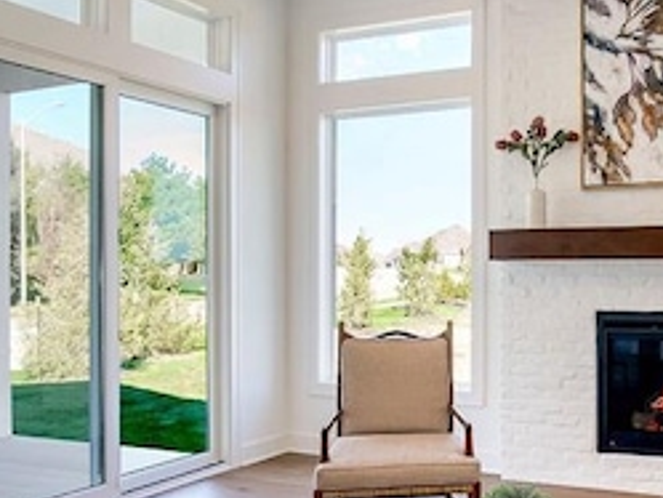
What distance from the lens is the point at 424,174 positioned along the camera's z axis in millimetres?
5258

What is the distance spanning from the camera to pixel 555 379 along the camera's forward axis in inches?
179

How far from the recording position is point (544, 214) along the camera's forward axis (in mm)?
4515

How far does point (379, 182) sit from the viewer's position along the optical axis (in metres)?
5.46

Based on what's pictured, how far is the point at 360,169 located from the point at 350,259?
61 centimetres

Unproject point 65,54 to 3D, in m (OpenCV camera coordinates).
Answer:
(-1.26, -0.96, 4.34)

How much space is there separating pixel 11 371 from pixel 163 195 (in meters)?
1.32

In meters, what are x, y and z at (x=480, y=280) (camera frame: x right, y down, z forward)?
(0.93, 0.20, 4.93)

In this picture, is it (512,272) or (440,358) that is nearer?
(440,358)

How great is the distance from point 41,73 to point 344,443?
2.34 m

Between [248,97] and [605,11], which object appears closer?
[605,11]

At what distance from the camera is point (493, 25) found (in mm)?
4875

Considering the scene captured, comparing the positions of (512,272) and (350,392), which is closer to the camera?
(350,392)

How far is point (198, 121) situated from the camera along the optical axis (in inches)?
208

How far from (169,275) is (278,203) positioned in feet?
3.22

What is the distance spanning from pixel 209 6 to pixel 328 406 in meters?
2.66

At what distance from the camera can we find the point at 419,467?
3258mm

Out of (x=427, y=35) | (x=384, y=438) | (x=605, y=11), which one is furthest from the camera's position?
(x=427, y=35)

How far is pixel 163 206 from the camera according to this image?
503cm

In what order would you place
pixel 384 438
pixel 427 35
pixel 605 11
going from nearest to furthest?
pixel 384 438, pixel 605 11, pixel 427 35

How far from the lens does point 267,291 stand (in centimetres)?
561

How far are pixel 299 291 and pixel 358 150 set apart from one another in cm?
104

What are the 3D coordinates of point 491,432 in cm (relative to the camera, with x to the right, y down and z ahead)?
(98, 112, 485)
